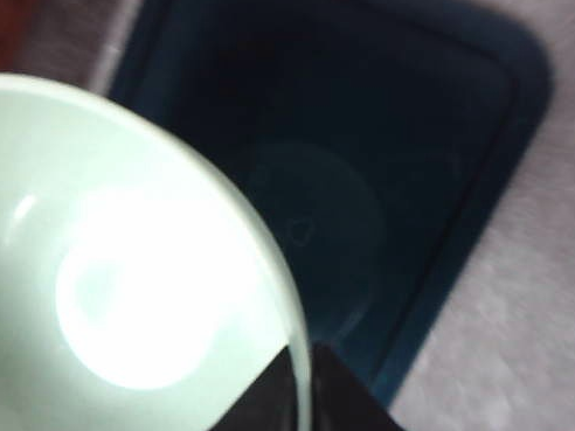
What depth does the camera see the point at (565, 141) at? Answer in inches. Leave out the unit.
7.4
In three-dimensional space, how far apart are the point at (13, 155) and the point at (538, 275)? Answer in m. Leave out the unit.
0.175
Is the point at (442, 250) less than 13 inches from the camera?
yes
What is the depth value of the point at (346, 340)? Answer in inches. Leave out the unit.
8.2
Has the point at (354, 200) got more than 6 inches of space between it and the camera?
yes
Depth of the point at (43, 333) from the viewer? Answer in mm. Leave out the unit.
167
